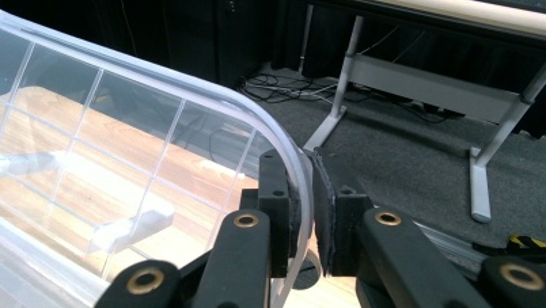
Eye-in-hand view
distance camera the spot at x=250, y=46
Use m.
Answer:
1.79 m or so.
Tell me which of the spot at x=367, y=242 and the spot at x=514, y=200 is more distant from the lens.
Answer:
The spot at x=514, y=200 is deeper.
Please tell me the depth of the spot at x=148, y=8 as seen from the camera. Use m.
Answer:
Looks like 1.34 m.
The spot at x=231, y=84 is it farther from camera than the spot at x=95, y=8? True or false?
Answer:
true
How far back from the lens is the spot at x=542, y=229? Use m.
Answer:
Roughly 1.24 m from the viewpoint.
